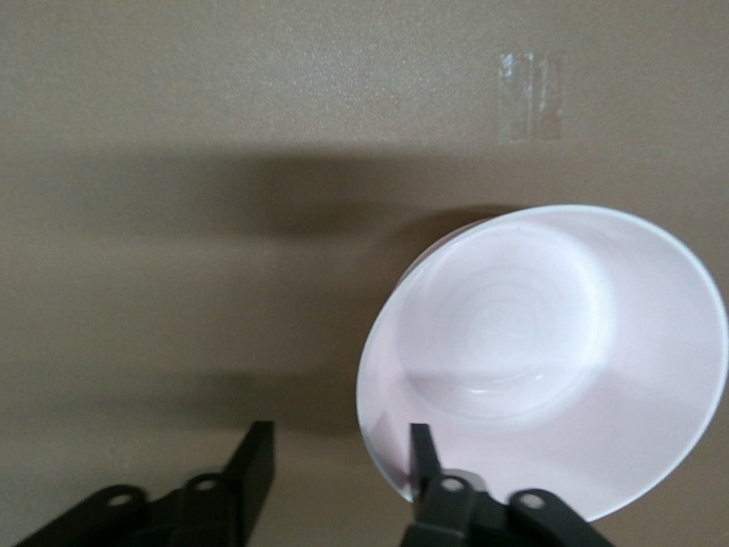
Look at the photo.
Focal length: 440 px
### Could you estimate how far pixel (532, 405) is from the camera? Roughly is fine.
Approximately 19 cm.

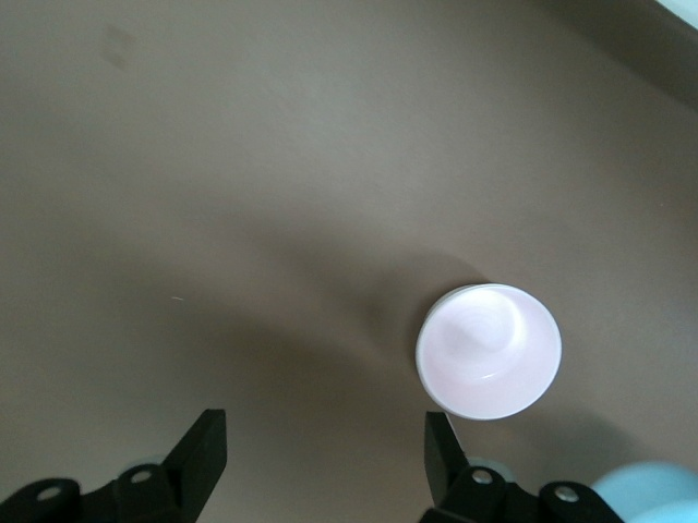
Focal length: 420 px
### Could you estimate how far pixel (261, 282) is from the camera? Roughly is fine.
Approximately 37 cm.

